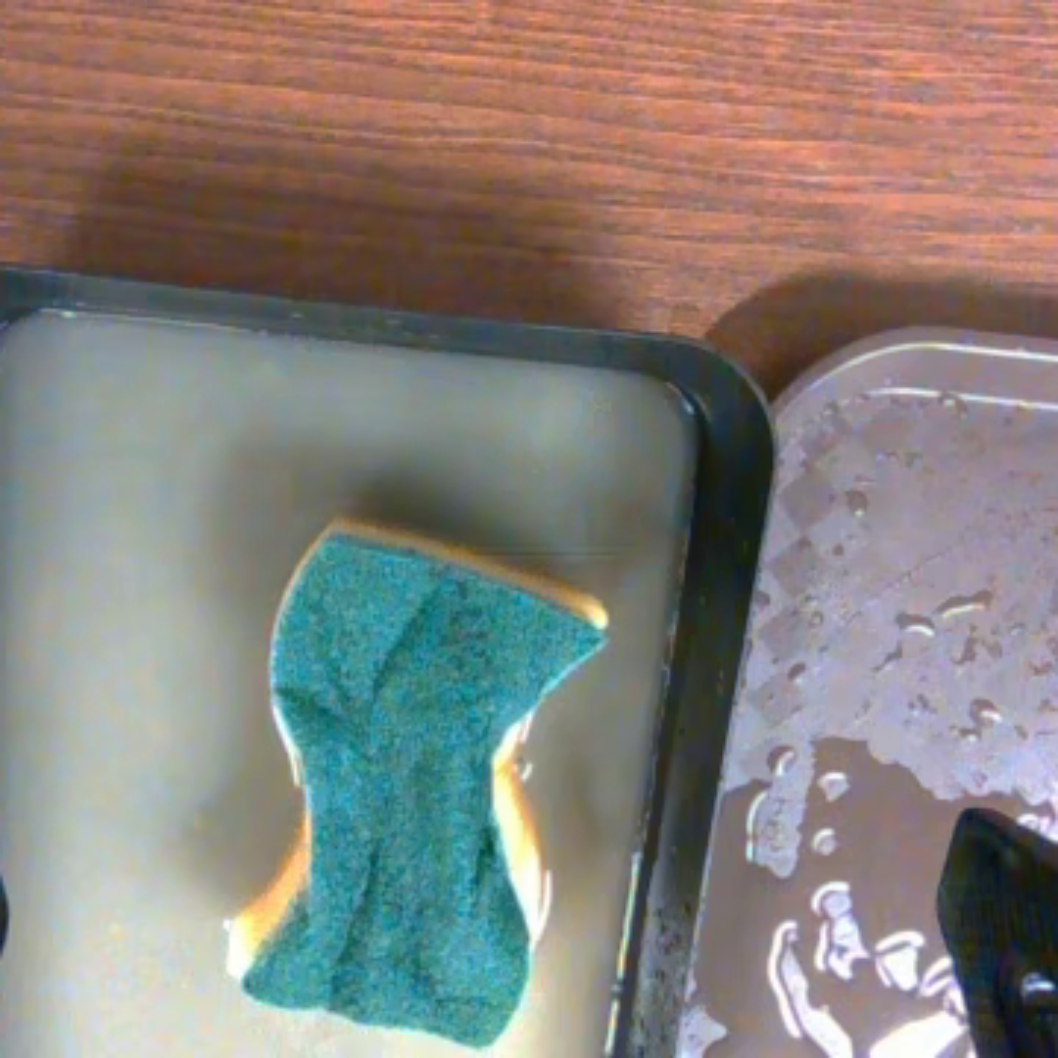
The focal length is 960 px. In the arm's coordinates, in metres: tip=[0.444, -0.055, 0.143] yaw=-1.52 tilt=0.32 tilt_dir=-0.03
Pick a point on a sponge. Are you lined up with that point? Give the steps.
Sponge: pixel (415, 792)
Where the gripper would land: (461, 608)
Gap right in the picture ≈ -0.010 m
Gap up in the picture ≈ -0.043 m
Picture right, in the arm's axes = (cos(yaw), sin(yaw)) = (cos(-1.52), sin(-1.52)) = (0.051, -0.999)
Picture up, in the arm's axes = (-sin(yaw), cos(yaw)) = (0.999, 0.051)
Move = gap right × picture right + gap up × picture up = -0.010 × (0.051, -0.999) + (-0.043) × (0.999, 0.051) = (-0.043, 0.008) m
Target = tip + move = (0.444, -0.055) + (-0.043, 0.008) = (0.401, -0.047) m
Distance to move = √((-0.043)² + 0.008²) = 0.044 m
Lined up (within 0.02 m)? 0.044 ≥ 0.02, so no
